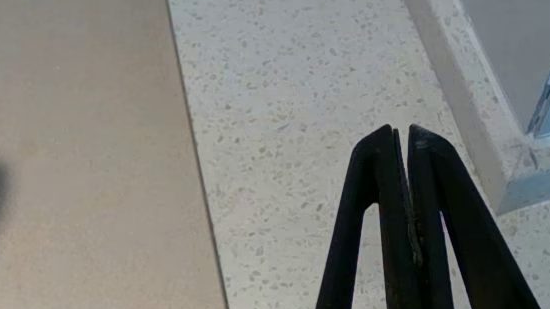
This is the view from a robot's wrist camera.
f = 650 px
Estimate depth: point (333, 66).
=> 391 mm
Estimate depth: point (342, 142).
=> 366 mm
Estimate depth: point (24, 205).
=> 376 mm
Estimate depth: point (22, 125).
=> 401 mm
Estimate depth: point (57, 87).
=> 411 mm
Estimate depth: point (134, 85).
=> 404 mm
